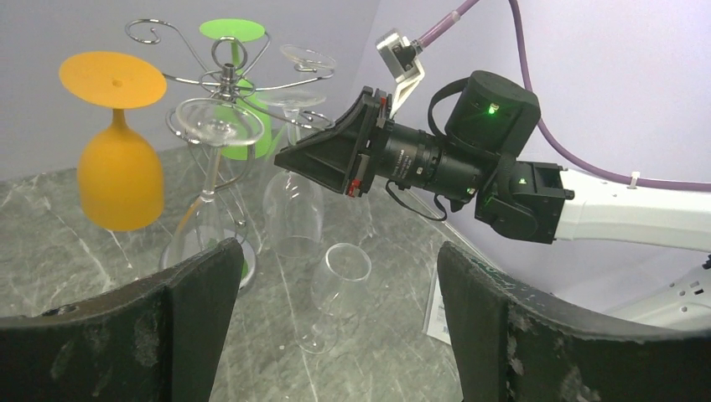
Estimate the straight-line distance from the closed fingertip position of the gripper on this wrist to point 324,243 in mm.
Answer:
545

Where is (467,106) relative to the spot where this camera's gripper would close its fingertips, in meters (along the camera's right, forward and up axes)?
(0.106, 0.172, 0.103)

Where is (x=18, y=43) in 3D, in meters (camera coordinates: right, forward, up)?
(-0.454, 0.484, 0.216)

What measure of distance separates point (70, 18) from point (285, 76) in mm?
405

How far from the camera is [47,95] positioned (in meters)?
0.543

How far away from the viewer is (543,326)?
66 millimetres

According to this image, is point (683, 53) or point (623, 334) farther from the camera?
point (683, 53)

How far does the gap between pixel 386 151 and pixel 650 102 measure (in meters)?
0.498

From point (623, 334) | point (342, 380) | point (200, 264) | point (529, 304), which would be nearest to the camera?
point (623, 334)

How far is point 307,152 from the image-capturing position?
367 millimetres

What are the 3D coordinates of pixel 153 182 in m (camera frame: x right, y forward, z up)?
(-0.214, 0.384, 0.022)

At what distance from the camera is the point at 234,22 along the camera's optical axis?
447mm

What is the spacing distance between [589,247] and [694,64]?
33.7cm

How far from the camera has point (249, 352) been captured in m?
0.501

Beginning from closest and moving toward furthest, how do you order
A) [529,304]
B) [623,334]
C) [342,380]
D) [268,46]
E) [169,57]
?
1. [623,334]
2. [529,304]
3. [342,380]
4. [169,57]
5. [268,46]

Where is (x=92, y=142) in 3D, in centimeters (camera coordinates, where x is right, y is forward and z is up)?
(-24.7, 33.8, 5.7)

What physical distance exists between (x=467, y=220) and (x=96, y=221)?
724 mm

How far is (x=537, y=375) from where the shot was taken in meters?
0.068

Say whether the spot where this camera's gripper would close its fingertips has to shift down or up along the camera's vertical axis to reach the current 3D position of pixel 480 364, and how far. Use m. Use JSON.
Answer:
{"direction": "down", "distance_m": 0.027}

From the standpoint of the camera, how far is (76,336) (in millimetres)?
60

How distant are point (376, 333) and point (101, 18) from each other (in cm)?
63.3

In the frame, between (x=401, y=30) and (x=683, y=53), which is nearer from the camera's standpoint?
(x=683, y=53)

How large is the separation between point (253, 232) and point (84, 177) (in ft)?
1.069

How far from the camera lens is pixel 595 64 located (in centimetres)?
59.8

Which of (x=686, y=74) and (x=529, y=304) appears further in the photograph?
(x=686, y=74)

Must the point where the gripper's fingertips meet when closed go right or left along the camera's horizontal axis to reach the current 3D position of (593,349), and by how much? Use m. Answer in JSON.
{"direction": "right", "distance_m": 0.041}

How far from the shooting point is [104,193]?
1.171 feet
